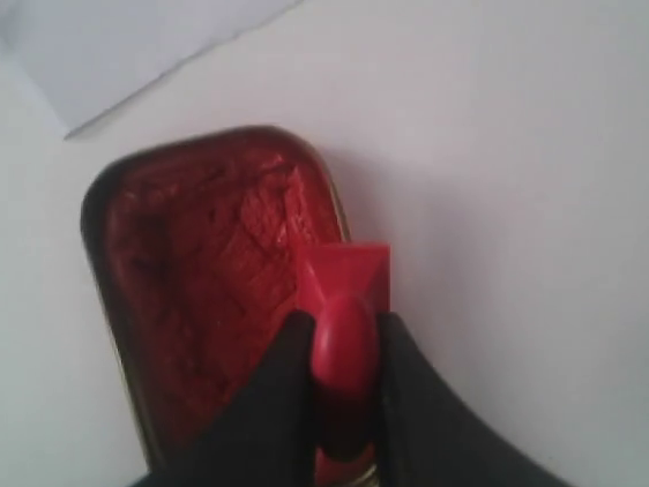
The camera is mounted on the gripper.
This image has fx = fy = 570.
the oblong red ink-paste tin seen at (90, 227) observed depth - 18.4 centimeters
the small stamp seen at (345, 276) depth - 11.3 centimeters
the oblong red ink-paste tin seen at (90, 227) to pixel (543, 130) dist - 15.9 centimeters
